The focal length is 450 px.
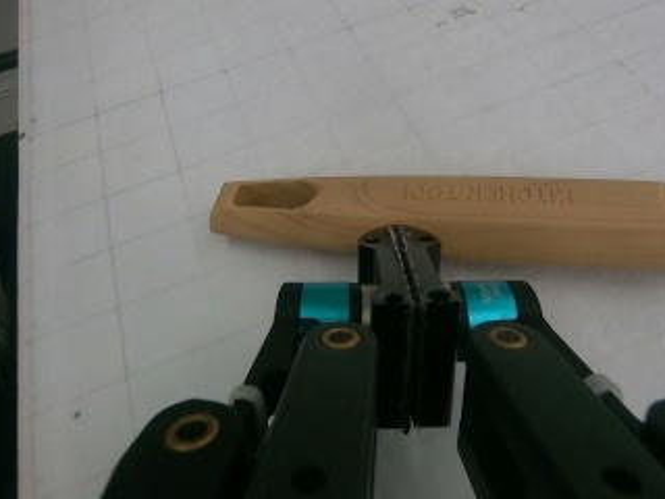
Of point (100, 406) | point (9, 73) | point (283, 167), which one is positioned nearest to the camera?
point (100, 406)

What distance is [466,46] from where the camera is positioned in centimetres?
15.2

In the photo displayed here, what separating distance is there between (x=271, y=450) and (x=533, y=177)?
94 millimetres

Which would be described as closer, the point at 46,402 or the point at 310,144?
the point at 46,402

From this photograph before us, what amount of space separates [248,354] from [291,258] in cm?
2.8

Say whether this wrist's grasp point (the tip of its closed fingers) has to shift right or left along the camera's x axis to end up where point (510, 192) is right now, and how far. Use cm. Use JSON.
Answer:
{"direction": "right", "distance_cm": 3.0}

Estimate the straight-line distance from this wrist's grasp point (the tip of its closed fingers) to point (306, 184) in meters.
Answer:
0.030

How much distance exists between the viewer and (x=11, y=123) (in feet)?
3.883

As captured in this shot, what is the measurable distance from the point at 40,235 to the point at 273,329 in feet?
0.320

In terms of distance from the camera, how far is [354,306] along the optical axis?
0.268 ft

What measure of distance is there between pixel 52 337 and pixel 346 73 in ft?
0.389

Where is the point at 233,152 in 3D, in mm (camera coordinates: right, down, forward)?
(-31, -30, 143)

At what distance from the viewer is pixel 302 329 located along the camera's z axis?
0.264ft

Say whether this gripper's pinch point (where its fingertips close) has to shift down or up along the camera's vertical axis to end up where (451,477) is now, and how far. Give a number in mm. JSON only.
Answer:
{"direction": "down", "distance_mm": 37}

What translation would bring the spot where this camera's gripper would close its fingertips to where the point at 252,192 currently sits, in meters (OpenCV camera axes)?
(-0.035, -0.022, 0.013)

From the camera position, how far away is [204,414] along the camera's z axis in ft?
0.190

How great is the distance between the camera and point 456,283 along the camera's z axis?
8.0 cm

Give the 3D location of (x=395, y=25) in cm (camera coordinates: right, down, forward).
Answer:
(2.3, -8.1, 16.2)

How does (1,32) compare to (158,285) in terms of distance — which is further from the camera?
(1,32)

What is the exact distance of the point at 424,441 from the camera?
0.081 meters

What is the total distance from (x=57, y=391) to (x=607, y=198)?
0.140 meters

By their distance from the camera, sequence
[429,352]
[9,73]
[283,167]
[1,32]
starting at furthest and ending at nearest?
[1,32] > [9,73] > [283,167] > [429,352]

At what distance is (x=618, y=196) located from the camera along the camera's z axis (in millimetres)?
102

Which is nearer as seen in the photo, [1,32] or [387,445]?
[387,445]

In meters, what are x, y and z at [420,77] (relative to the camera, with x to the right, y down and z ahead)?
(0.029, -0.056, 0.147)

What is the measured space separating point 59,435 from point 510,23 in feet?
0.594

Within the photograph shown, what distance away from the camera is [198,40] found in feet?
0.573
